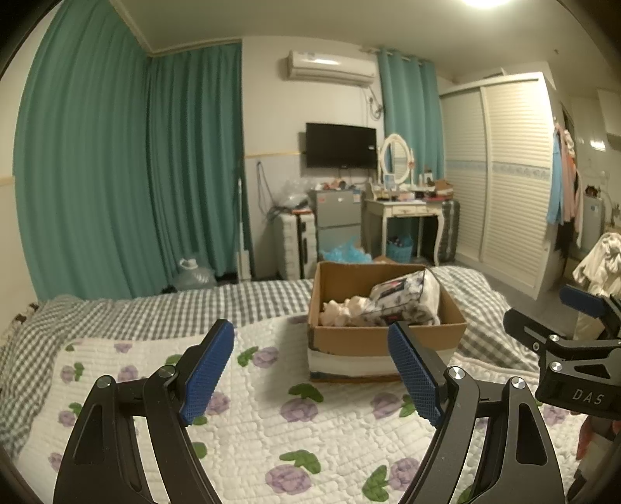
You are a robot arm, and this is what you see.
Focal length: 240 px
Depth estimate for point [153, 382], please. Give it in feet.
0.2 feet.
Has point [460, 255] got more than 18 feet of space between it and the camera? (yes/no)
No.
Could you estimate how far point [309, 138] is from the camera in feet?
6.4 feet.
which is deeper point [111, 214] or point [264, 84]
Point [264, 84].
Tell me the distance from the viewpoint to point [360, 87]. Give it in feet.
6.5 feet.
